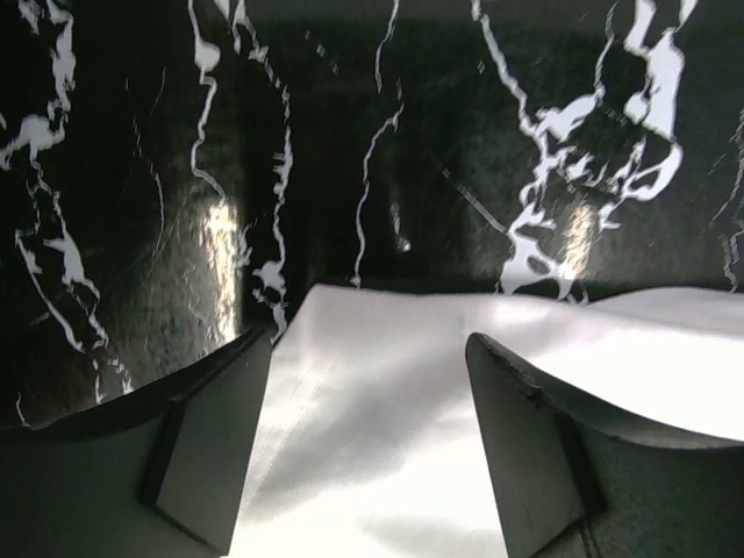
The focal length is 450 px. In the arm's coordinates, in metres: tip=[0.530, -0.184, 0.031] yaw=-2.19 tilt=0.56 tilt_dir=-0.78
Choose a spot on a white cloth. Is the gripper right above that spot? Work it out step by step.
White cloth: pixel (367, 462)
Where the gripper would land: (365, 329)
Gap right in the image ≈ 0.001 m
Gap up in the image ≈ -0.055 m
Image right, in the arm's axes = (cos(yaw), sin(yaw)) = (cos(-2.19), sin(-2.19)) = (-0.580, -0.814)
Image up, in the arm's axes = (-sin(yaw), cos(yaw)) = (0.814, -0.580)
Move = gap right × image right + gap up × image up = 0.001 × (-0.580, -0.814) + (-0.055) × (0.814, -0.580) = (-0.045, 0.031) m
Goal = tip + move = (0.530, -0.184) + (-0.045, 0.031) = (0.485, -0.153) m
Distance to move = √((-0.045)² + 0.031²) = 0.055 m
Lined up (within 0.02 m)? 0.055 ≥ 0.02, so no
